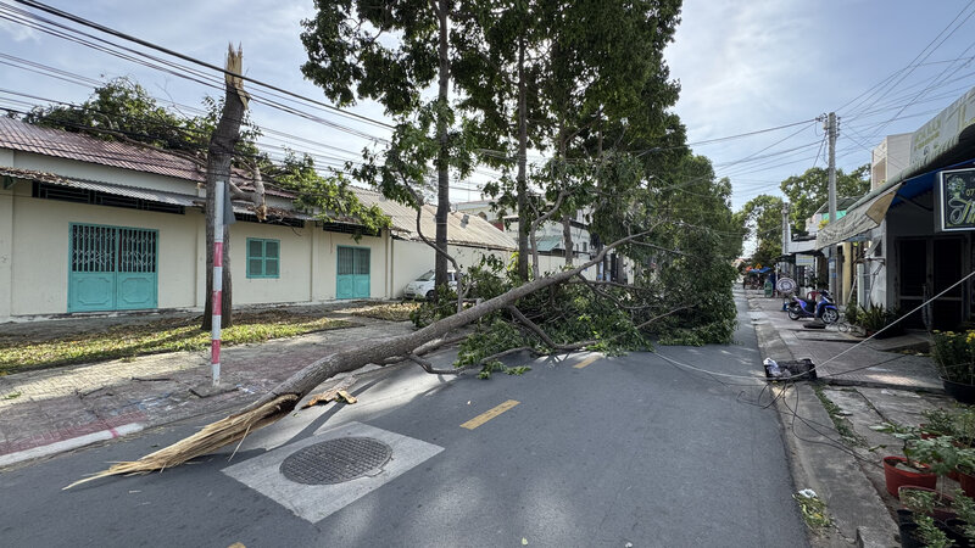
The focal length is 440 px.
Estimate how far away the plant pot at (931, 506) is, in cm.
267.6
